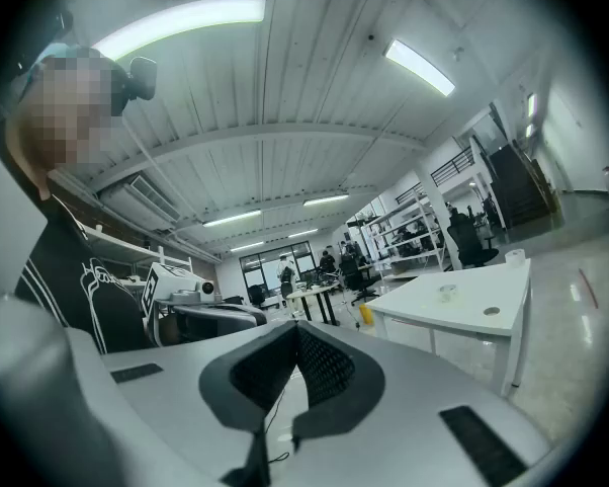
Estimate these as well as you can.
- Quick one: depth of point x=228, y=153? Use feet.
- Approximately 5.3 ft.
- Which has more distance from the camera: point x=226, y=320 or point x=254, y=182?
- That would be point x=254, y=182.
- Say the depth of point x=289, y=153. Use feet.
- The camera is 6.6 ft from point x=289, y=153.
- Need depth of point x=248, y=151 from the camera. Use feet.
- About 5.6 ft from the camera.
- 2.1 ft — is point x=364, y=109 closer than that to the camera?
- nope
